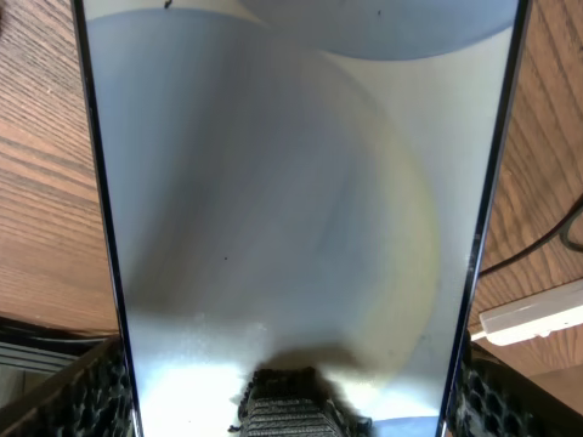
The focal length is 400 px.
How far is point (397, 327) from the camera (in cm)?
8.1
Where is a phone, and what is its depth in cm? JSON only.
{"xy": [299, 119], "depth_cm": 6.7}
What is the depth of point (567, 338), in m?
0.519
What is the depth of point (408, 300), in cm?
7.9
